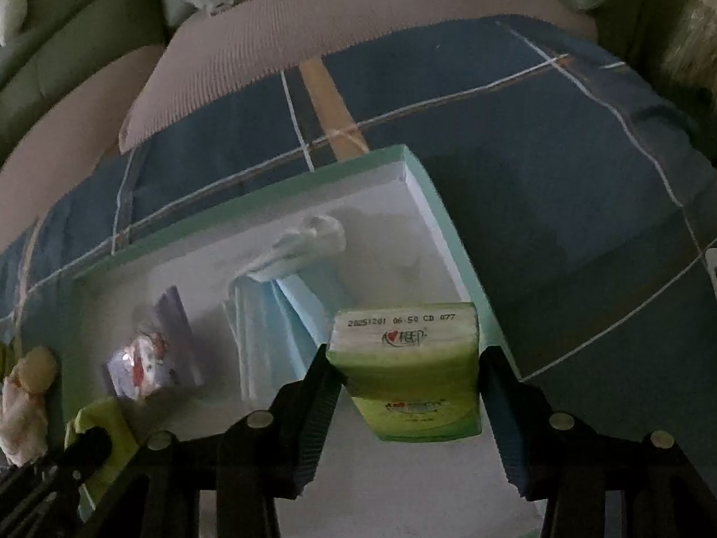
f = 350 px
From where the picture was taken, the green tissue pack is about 9.8 cm away.
The true width of the green tissue pack is 4.0 cm.
